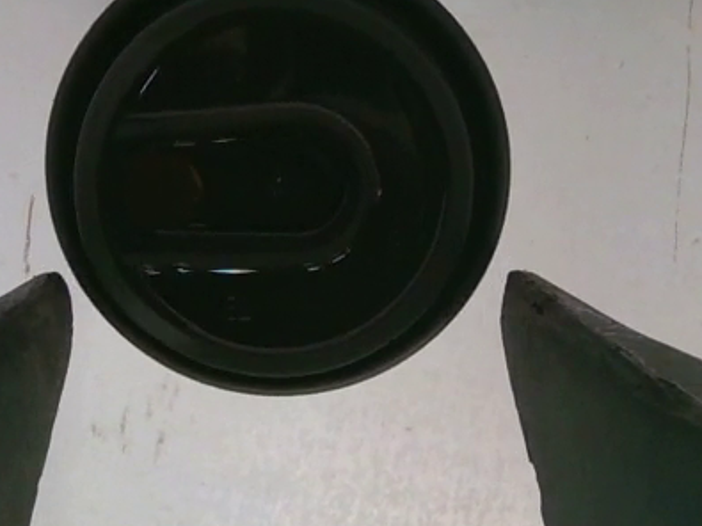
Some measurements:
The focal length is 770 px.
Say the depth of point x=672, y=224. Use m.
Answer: ~0.248 m.
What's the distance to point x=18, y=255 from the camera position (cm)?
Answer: ~24.0 cm.
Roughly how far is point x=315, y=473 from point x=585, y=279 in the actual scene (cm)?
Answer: ~11.0 cm.
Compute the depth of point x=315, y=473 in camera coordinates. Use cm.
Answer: ~26.5 cm.
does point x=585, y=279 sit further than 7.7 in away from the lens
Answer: Yes.
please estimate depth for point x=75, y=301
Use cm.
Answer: ~24.4 cm.
